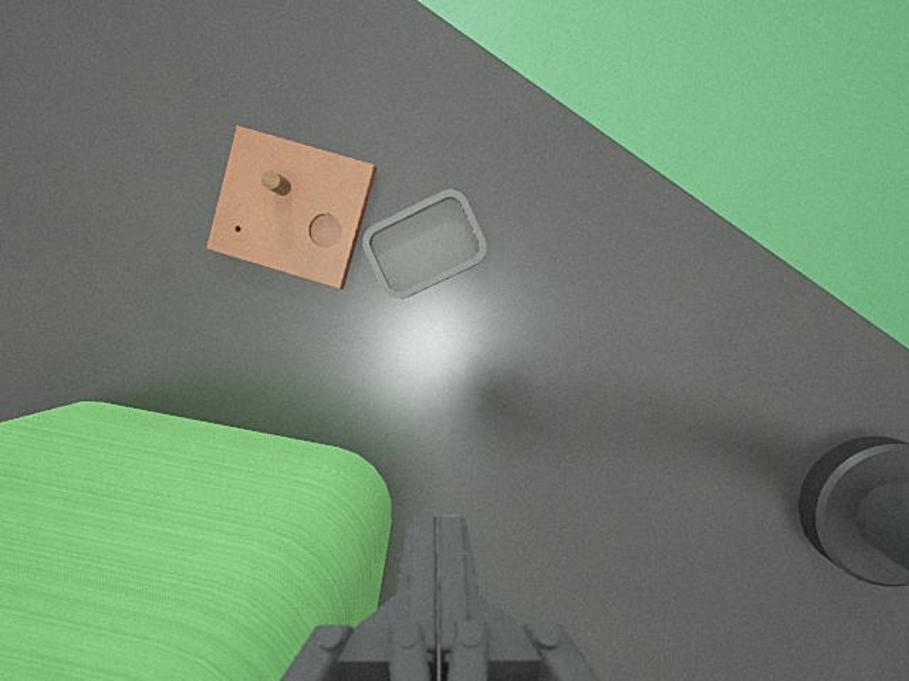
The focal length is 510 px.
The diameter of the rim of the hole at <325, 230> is 2 centimeters.
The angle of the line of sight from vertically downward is 5°.
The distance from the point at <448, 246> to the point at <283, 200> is 11 centimeters.
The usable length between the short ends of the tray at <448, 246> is 6 centimeters.
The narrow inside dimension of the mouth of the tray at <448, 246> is 4 centimeters.
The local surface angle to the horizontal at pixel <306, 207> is 0°.
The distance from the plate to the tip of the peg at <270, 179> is 2 centimeters.
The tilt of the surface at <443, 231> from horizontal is 0°.
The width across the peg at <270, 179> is 1 centimeter.
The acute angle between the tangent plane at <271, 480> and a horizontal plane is 90°.
